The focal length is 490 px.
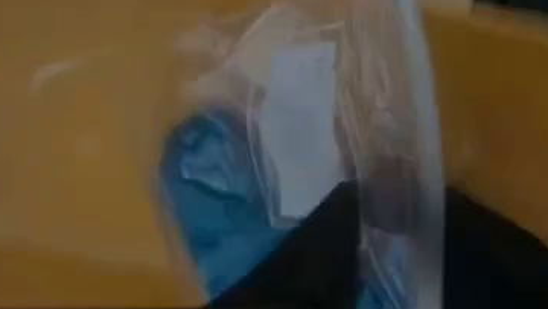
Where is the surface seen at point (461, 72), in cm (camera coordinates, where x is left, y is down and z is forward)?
(-8.9, -3.9, 22.2)

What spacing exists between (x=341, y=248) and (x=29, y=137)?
0.213m

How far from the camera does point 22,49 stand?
0.747 ft

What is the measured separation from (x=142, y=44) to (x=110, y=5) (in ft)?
0.067

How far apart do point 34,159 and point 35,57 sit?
50 mm

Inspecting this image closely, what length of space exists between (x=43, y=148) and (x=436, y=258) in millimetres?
212

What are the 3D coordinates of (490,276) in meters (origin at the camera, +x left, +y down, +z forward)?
(-0.029, 0.016, 0.064)

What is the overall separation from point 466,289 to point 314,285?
1.07 inches

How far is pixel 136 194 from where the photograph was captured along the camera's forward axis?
0.841ft

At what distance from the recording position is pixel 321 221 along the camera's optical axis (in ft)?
0.268

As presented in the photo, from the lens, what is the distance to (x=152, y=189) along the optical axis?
0.255 m

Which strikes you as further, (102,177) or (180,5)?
(102,177)

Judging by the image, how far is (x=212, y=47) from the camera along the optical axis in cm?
22.3

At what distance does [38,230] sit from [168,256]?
0.210 feet

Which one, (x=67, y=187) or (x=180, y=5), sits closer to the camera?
(x=180, y=5)

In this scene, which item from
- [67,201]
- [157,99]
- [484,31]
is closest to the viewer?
[484,31]

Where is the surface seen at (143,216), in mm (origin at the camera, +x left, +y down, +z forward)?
(64, 31, 262)

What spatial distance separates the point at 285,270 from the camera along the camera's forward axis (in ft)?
0.218

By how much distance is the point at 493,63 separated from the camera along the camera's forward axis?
219 mm

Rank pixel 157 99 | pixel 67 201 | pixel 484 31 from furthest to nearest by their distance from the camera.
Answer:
pixel 67 201, pixel 157 99, pixel 484 31

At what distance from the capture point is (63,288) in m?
0.265

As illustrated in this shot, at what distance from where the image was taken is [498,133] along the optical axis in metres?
0.235

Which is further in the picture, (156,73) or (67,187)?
(67,187)
